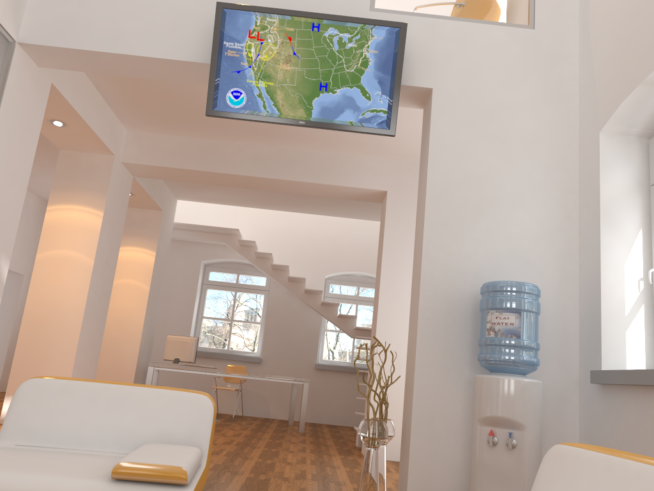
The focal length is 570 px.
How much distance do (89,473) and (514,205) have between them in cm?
322

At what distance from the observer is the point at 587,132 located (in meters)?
4.11

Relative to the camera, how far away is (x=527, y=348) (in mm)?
3456

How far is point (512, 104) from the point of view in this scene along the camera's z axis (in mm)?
4288

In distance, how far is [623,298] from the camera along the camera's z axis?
3.67m

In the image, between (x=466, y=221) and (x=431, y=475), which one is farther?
(x=466, y=221)

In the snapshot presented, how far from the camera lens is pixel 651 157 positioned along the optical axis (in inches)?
151

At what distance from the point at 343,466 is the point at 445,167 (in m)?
2.95

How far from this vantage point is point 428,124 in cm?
430

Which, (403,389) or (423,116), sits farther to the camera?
(403,389)

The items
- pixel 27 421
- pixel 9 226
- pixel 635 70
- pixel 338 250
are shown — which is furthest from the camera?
pixel 338 250

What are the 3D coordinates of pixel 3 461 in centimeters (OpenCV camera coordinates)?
(-123, 82, 215)

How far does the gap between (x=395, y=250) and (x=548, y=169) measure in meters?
2.57

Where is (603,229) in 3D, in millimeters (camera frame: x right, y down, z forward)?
(1838, -104, 3769)

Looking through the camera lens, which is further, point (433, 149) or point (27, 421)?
point (433, 149)

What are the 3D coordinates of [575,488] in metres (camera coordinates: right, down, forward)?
(0.74, 0.73, 1.69)

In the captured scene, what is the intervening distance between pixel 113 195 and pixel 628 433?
557cm

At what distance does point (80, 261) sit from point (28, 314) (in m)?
0.75

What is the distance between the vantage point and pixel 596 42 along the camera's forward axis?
412 cm

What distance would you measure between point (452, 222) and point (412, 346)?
927 mm

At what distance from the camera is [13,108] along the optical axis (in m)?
4.30

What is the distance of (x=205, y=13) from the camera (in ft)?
14.3

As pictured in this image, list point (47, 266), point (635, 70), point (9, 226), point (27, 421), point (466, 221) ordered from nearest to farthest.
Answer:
point (27, 421) < point (635, 70) < point (466, 221) < point (9, 226) < point (47, 266)
